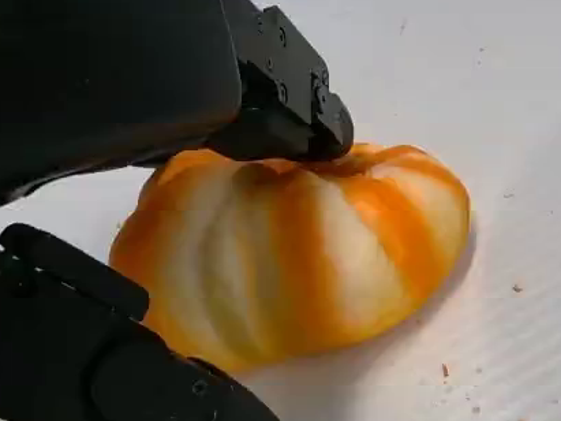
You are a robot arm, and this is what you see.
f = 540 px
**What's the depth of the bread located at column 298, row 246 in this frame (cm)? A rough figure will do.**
15 centimeters

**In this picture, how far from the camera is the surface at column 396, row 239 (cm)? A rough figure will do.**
15 centimeters

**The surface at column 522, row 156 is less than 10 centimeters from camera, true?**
No

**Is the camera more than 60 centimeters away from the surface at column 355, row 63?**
No

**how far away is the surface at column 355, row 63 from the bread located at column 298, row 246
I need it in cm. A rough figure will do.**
18 centimeters

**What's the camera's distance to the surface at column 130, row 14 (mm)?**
71 millimeters

